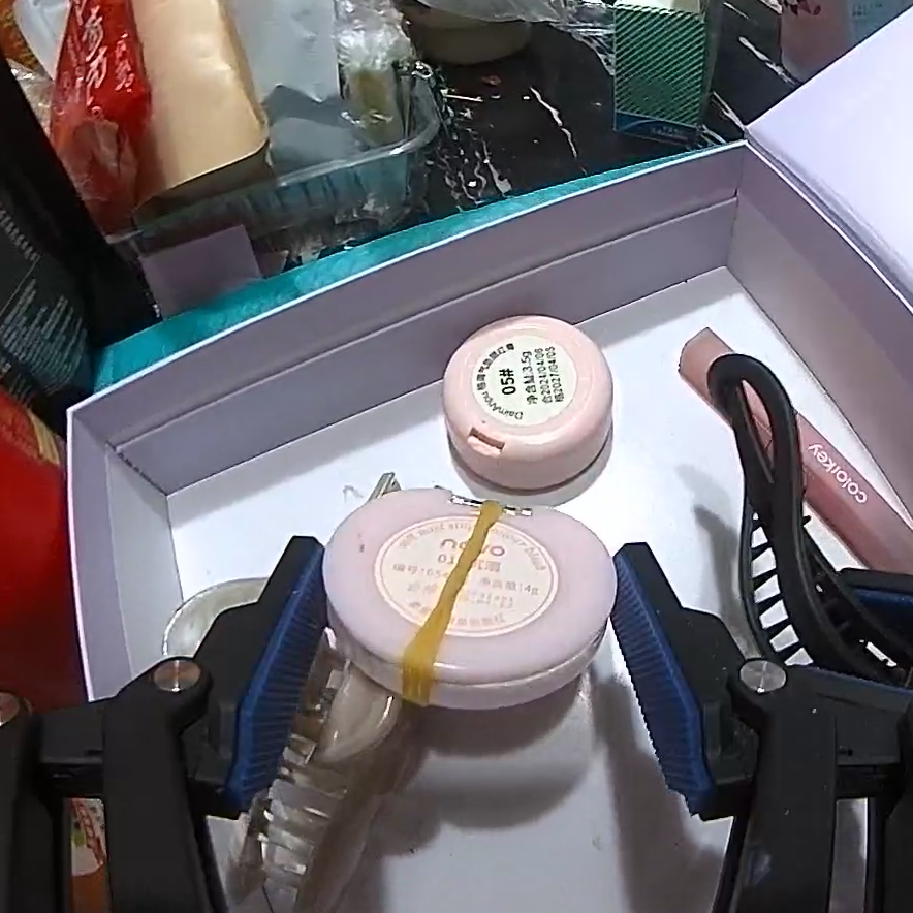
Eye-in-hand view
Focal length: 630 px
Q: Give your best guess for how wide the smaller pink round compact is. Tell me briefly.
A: 5cm
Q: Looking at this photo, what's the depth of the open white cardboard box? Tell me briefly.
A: About 18cm.
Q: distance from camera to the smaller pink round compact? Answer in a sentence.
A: It's roughly 17cm from the lens.
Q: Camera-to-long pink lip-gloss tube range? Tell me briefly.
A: Maybe 16cm.
